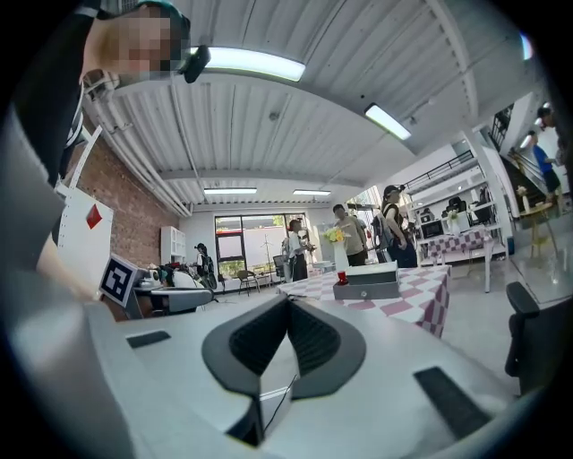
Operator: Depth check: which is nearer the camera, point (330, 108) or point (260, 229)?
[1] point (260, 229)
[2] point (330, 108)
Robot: 2
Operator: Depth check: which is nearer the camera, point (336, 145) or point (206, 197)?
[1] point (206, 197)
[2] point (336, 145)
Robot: 2
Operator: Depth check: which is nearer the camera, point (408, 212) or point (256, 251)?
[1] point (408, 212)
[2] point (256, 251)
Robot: 1
